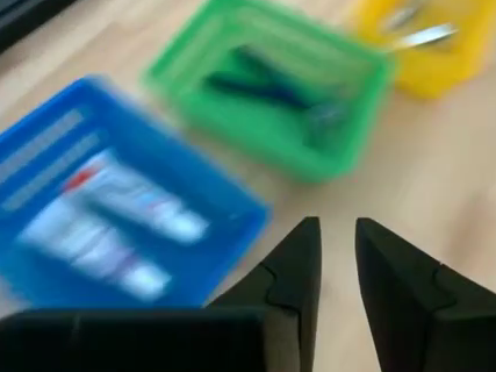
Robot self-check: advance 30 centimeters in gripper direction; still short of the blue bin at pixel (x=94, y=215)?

No.

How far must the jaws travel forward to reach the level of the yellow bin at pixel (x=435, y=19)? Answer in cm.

33.7 centimeters.

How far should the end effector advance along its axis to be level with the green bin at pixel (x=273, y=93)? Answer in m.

0.221 meters.

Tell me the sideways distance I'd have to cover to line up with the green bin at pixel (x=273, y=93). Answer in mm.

37 millimeters to the left.

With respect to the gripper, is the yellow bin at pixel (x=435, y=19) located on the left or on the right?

Right.

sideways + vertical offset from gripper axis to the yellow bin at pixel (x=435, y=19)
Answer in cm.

12.8 centimeters to the right, 7.2 centimeters up.

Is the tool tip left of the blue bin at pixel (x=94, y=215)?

No.

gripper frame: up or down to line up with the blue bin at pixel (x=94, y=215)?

Down.

